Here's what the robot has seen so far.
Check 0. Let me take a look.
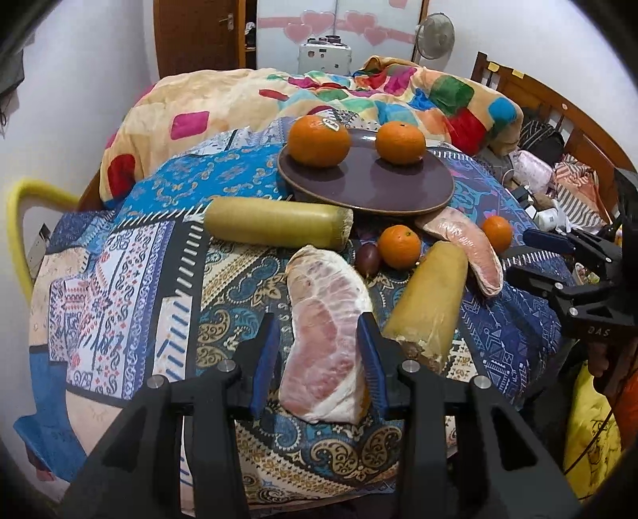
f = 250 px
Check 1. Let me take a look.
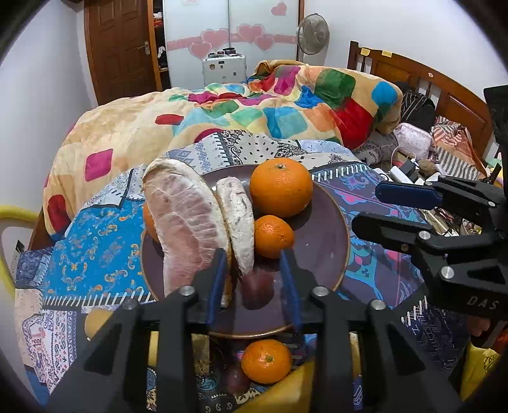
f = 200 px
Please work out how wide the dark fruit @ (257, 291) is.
Roughly 2.6 cm.
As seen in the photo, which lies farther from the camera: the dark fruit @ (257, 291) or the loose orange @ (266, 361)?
The dark fruit.
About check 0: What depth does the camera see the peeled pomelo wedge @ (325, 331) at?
Roughly 12.2 cm.
